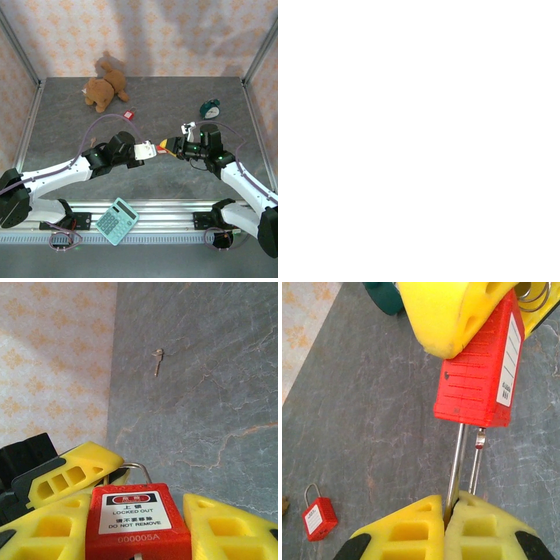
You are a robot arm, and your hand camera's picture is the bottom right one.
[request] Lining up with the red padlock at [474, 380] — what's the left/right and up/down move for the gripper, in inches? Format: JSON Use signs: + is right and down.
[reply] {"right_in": 0.3, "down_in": -2.0}
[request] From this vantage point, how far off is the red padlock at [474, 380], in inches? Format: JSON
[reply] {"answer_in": 2.9}
